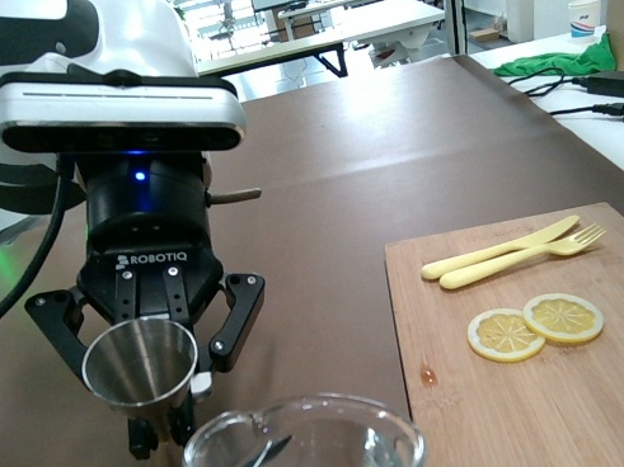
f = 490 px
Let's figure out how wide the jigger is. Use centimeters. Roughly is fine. 5 cm
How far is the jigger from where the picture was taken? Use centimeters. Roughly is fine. 25 cm
